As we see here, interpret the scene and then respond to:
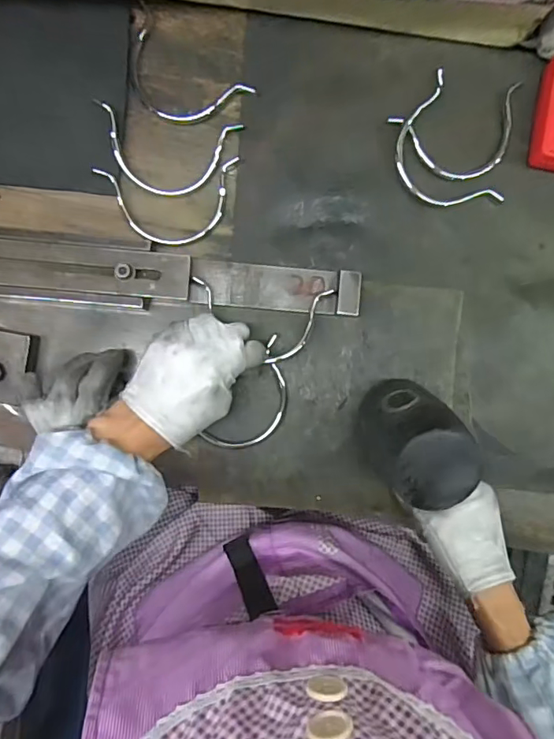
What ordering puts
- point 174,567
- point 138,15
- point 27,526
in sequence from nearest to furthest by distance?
point 27,526
point 138,15
point 174,567

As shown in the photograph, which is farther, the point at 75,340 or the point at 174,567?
the point at 174,567

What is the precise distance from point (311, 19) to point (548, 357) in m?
0.388

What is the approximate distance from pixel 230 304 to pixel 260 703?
305 mm

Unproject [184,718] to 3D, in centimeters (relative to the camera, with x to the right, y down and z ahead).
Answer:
(-4.6, 17.3, 24.9)

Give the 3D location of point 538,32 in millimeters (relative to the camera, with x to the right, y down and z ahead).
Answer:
(237, -304, 453)

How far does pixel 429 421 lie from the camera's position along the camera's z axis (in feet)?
1.224

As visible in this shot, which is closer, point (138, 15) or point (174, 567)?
point (138, 15)

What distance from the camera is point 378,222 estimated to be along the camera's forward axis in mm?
467

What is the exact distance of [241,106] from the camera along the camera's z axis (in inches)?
18.19

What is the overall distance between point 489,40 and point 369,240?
0.207 m

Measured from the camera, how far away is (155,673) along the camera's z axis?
28.5cm

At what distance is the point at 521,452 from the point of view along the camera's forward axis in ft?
1.535

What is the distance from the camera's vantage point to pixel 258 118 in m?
0.463

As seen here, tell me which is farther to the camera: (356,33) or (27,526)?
(356,33)

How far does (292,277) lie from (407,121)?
0.570 ft

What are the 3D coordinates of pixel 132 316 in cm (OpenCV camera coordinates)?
(-13.1, -4.8, 46.1)

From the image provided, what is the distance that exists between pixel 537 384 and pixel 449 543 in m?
0.184

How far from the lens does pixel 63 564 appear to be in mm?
344

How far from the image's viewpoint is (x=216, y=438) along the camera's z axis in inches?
17.87

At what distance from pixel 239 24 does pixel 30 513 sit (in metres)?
0.452

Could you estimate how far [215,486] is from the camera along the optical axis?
1.552 feet

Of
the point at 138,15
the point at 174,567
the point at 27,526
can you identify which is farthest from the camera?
the point at 174,567
